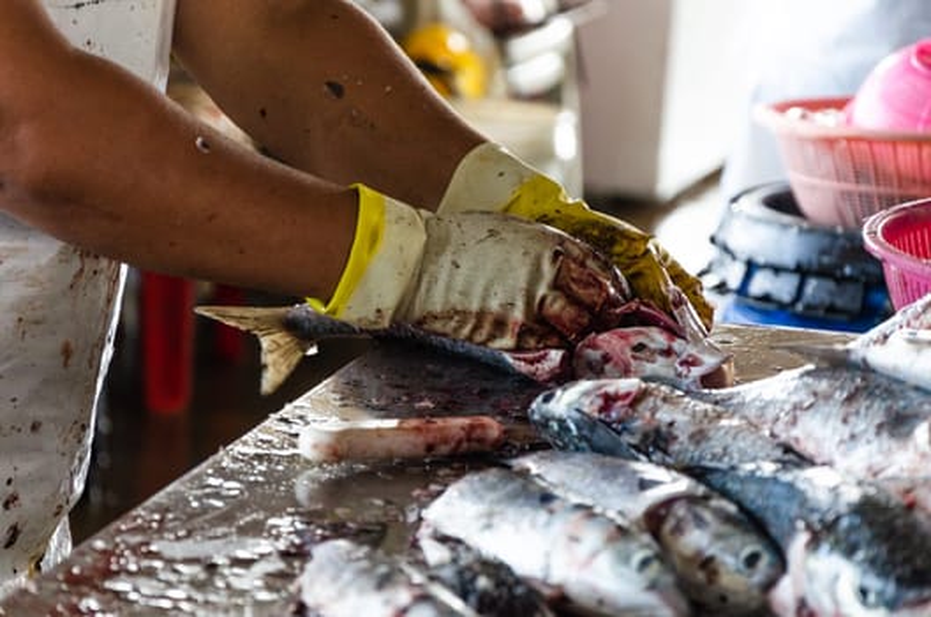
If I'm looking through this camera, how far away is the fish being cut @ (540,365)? 1.64 metres
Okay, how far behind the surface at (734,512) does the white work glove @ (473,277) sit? 0.33 metres
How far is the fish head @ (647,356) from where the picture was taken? 1.62 metres
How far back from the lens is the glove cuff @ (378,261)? 1.61 metres
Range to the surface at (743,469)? 1.38 metres
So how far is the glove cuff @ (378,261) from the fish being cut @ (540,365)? 0.15 metres
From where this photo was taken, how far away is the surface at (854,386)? 1.45 metres
